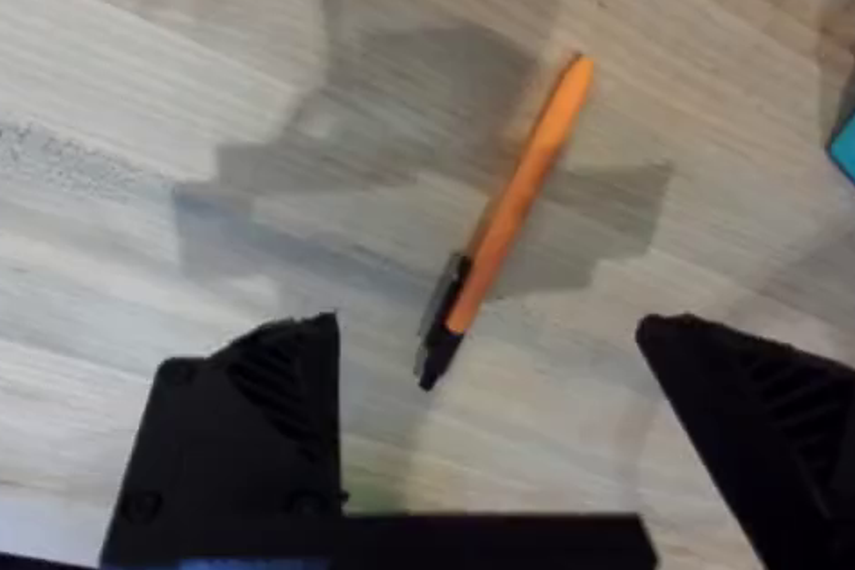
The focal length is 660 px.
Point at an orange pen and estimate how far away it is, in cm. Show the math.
Pixel: (478, 267)
Edge pixels: (419, 373), (590, 60)
Size in the image = sqrt((590 - 419)^2 + (373 - 60)^2) = 357 px
Real size: about 14.2 cm
Depth = focal length * real size / size in the image = 660 * 14.2 / 357 = 26.3 cm
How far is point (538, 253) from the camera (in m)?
0.264
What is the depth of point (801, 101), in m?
0.241
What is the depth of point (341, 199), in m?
0.242
